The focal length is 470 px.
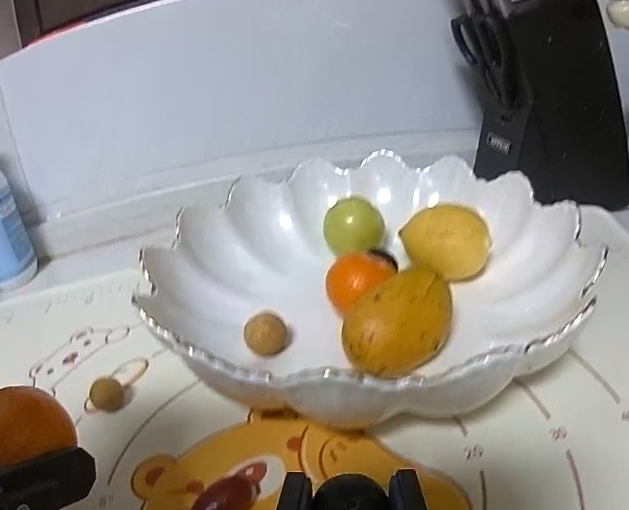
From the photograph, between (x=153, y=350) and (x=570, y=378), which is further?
(x=153, y=350)

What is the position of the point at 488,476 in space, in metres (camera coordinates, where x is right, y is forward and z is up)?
(0.084, 0.196, -0.104)

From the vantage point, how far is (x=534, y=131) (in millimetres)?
396

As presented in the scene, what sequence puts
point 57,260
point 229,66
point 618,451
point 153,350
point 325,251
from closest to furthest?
1. point 618,451
2. point 153,350
3. point 325,251
4. point 229,66
5. point 57,260

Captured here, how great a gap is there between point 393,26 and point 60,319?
432 mm

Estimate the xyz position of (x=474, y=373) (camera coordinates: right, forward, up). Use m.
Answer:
(0.061, 0.168, -0.044)

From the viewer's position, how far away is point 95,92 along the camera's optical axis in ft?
1.472

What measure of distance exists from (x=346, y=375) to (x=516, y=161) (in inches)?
13.06

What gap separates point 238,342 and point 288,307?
52mm

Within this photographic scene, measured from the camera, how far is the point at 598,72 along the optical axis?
1.204 ft

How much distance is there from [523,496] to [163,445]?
7.63 inches

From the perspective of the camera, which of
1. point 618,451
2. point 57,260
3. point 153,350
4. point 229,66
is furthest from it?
point 57,260

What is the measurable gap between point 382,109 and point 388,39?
0.080 meters

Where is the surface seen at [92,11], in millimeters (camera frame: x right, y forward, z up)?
(-259, 460, 303)

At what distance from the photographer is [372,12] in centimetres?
44.6

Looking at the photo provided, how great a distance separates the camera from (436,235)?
31.0 cm

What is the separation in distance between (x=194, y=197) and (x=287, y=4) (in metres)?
0.230

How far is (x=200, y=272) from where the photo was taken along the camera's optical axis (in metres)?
0.333

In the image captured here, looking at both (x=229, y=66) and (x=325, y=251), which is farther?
(x=229, y=66)

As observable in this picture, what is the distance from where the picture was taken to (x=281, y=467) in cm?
21.8

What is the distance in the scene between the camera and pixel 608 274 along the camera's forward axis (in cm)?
34.0

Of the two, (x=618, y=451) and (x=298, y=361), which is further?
(x=298, y=361)

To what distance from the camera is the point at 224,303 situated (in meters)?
0.327
